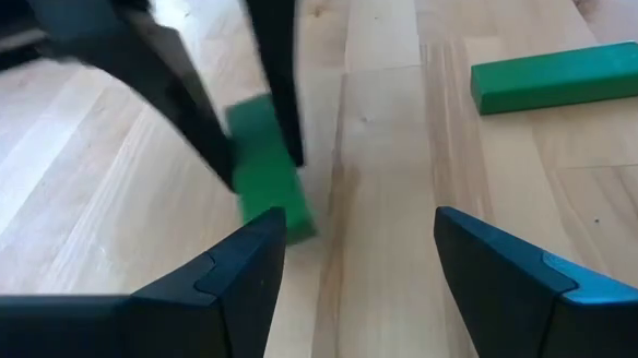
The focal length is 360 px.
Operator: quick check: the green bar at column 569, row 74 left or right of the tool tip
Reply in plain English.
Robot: Right, judging by the image.
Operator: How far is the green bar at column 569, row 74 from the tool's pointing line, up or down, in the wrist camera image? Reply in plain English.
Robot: A correction of 3.9 centimetres up.
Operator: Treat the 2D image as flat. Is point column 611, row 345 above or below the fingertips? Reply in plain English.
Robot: Point column 611, row 345 appears below the fingertips in the 2D image.
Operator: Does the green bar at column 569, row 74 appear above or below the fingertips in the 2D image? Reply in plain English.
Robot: In the 2D image, the green bar at column 569, row 74 is above the fingertips.
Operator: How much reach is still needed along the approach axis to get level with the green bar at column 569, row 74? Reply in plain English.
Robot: 7.1 centimetres in the pointing direction.
